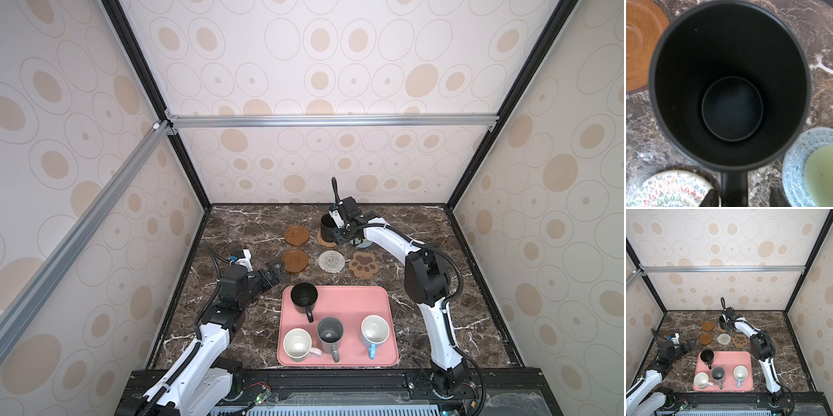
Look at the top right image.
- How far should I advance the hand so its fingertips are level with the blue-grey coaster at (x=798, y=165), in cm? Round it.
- 6 cm
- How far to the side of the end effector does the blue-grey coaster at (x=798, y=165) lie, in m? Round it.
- right by 0.07 m
